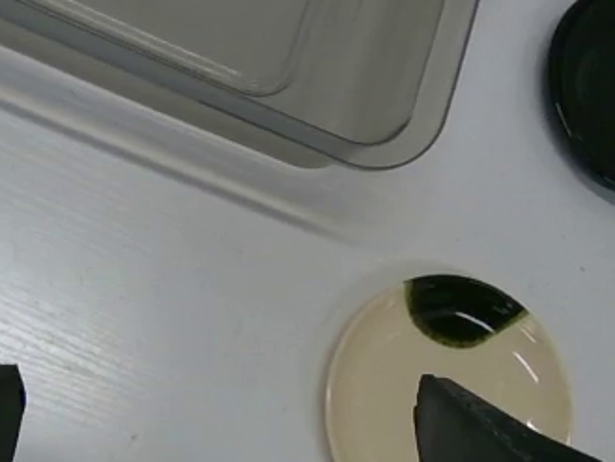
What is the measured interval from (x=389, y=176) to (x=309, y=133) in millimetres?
118

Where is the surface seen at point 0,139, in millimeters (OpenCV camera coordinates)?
(-157, -47, 370)

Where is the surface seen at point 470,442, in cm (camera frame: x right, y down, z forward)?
(2.5, 3.3, 11.3)

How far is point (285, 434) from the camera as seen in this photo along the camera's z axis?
38.1 centimetres

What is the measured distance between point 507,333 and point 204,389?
0.184 meters

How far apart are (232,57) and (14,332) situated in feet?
0.635

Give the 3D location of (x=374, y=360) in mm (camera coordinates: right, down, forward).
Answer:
(37, 72, 409)

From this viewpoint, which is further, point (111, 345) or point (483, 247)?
point (483, 247)

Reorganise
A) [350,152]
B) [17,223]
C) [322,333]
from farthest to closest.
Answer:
[322,333] > [17,223] > [350,152]

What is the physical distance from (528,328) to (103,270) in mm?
250

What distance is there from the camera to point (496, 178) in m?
0.464

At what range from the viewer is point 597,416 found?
0.448 m

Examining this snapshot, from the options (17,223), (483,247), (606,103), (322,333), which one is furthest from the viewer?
(606,103)

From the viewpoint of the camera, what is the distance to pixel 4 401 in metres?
0.135

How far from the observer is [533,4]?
50.7 centimetres

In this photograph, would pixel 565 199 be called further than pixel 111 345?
Yes

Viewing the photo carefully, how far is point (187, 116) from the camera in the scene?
406mm

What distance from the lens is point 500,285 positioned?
44.7cm

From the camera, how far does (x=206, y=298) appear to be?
385mm

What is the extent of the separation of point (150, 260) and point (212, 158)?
2.66 inches

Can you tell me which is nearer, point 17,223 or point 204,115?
point 17,223

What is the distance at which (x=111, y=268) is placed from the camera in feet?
1.222

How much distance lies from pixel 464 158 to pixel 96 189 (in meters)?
0.220
